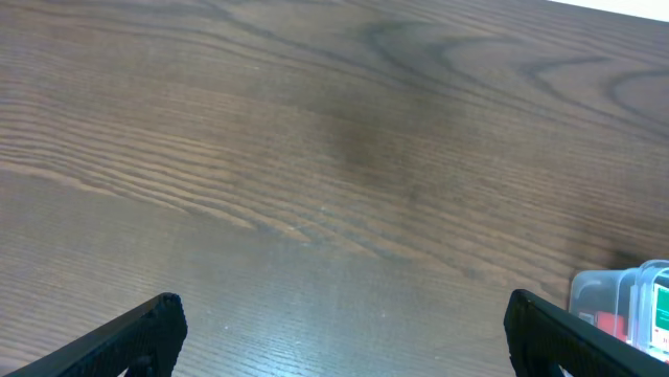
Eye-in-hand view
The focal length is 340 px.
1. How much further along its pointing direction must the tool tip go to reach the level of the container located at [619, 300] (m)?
roughly 0.153 meters
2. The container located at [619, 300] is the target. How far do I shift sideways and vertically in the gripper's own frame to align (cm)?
25.0 centimeters right / 14.6 centimeters down
